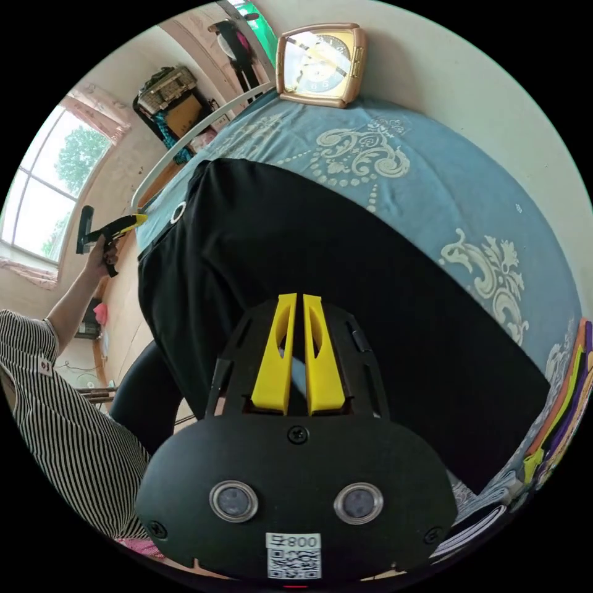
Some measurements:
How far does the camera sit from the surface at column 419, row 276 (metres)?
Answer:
0.205 m
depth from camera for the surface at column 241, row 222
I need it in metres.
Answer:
0.282 m
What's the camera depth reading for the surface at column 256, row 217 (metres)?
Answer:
0.279 m
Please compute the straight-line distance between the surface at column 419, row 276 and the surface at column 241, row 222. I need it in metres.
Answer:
0.302 m
